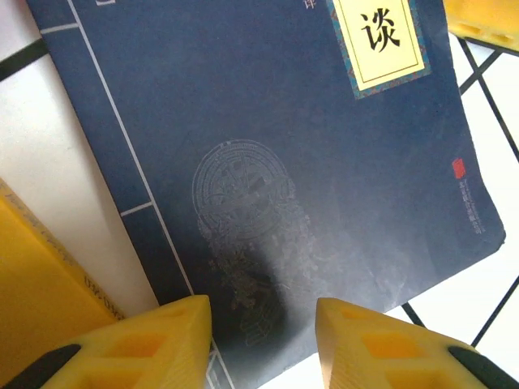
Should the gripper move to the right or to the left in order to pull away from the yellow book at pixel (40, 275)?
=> right
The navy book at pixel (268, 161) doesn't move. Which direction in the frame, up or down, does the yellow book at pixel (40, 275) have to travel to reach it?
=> up
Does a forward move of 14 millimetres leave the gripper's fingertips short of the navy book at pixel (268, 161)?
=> Yes
